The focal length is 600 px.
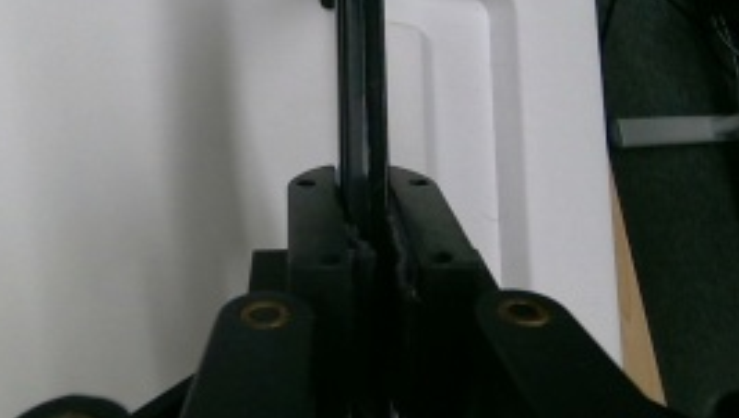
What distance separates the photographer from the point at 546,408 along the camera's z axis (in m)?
0.060

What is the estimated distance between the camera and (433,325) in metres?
0.080

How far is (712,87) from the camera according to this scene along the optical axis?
5.429 feet

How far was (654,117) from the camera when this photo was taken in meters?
1.514

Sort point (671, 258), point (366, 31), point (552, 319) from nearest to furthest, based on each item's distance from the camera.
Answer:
point (552, 319)
point (366, 31)
point (671, 258)

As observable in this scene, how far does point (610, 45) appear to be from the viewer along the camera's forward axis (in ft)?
4.853

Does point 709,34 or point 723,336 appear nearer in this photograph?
point 723,336

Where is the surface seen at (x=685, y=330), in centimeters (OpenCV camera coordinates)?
(72.7, 28.1, 149.5)

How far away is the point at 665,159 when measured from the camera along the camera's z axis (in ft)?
5.014

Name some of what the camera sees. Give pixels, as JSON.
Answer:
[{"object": "slim black handle", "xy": [358, 9]}]

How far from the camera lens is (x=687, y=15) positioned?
1639mm

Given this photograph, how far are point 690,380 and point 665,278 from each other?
238mm

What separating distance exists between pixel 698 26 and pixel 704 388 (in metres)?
0.918

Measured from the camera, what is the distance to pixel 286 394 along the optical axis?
5.9 cm

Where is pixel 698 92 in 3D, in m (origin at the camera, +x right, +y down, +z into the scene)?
(0.841, -0.301, 1.621)

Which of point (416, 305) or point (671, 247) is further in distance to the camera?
point (671, 247)

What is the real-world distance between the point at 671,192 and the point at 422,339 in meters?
1.615

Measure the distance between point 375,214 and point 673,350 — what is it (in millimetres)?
1566
